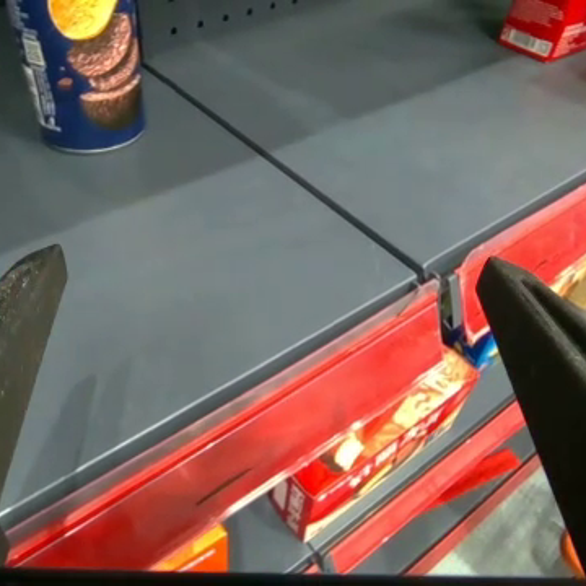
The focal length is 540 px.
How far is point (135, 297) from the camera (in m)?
0.234
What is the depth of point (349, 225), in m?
0.273
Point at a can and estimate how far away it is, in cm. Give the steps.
Location: (75, 33)
Edges: (26, 77), (141, 71)
Apparent size = sqrt((141 - 26)**2 + (77 - 71)**2) = 115 px
Physical size ~ 6.4 cm
Depth = focal length * physical size / apparent size = 540 * 6.4 / 115 = 30.1 cm
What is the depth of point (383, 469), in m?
0.561
